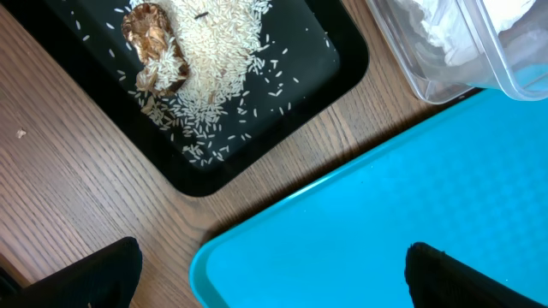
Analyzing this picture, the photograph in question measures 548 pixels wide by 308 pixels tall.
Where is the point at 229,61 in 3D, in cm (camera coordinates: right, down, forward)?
(-3.9, -8.0, 23.6)

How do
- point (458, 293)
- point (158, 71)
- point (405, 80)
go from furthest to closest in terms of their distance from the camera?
point (405, 80) > point (158, 71) > point (458, 293)

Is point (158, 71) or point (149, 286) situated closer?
point (158, 71)

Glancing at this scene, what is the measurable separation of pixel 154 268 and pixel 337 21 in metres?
0.290

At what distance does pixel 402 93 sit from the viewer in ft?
0.849

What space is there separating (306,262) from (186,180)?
15.0 cm

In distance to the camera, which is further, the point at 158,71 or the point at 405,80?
the point at 405,80

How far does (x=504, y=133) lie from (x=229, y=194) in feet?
0.910

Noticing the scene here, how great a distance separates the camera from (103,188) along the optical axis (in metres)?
0.260

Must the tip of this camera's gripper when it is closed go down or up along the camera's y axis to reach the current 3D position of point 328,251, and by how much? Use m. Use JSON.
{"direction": "down", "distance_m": 0.068}

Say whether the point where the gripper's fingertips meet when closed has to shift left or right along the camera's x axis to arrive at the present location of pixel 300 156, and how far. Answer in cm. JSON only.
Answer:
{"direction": "right", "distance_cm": 2.5}

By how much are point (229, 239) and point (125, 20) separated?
0.212 meters

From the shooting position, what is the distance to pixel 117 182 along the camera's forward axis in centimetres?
26.0

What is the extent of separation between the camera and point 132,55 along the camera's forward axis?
0.756 ft

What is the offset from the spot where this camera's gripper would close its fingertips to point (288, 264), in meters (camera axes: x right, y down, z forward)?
(0.015, 0.081, 0.196)

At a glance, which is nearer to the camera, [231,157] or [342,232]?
[231,157]

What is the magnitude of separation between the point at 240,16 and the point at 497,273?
38.6 centimetres

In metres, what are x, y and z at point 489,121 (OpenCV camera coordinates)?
(0.208, -0.033, 0.268)

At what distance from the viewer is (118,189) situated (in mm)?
262

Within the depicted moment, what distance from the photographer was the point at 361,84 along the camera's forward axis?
0.833ft

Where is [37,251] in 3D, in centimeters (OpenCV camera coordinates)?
(-23.5, 9.5, 27.1)

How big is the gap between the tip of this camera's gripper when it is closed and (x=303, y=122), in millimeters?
156

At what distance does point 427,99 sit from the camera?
0.254 metres

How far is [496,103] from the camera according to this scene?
264mm

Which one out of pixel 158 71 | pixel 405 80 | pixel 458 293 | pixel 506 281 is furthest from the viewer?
pixel 506 281

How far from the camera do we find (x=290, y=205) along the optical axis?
0.275m

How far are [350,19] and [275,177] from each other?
0.149 m
